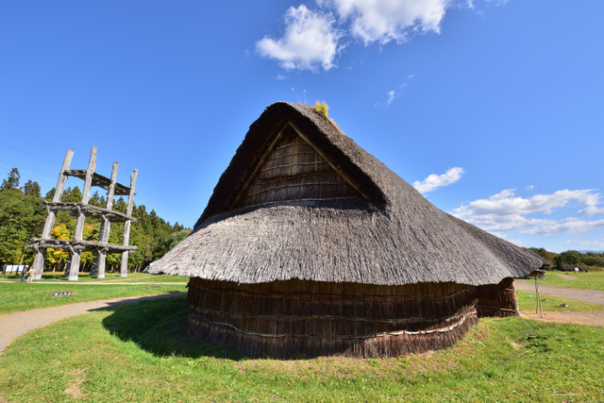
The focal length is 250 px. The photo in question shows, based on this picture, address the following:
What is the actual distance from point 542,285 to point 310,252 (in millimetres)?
31481

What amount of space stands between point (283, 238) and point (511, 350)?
23.2 ft

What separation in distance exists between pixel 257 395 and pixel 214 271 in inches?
112

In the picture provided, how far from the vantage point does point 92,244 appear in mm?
23359

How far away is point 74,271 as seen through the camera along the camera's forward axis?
72.4ft

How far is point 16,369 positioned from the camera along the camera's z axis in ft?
17.1

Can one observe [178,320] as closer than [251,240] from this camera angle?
No

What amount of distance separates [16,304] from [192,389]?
43.8 feet

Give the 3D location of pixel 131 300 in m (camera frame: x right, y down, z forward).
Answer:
(-9.87, 5.74, 14.38)

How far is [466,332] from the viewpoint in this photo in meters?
8.16

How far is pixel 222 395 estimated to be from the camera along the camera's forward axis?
4484 millimetres

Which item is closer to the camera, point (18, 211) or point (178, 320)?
point (178, 320)

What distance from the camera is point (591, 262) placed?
174ft

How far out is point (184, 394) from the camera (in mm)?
4434

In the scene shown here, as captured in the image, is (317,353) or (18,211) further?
(18,211)

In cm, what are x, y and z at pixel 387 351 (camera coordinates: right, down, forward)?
(211, 371, 613)

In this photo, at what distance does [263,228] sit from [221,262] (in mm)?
1532

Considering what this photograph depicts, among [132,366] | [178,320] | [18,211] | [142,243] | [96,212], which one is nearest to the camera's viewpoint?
[132,366]

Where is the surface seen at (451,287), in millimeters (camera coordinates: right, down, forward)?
(4522, 2596, 7504)

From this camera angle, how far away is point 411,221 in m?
7.32

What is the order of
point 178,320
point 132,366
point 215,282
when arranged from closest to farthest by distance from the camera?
1. point 132,366
2. point 215,282
3. point 178,320

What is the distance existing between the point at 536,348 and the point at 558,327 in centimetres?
297

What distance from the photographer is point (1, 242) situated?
3025 centimetres
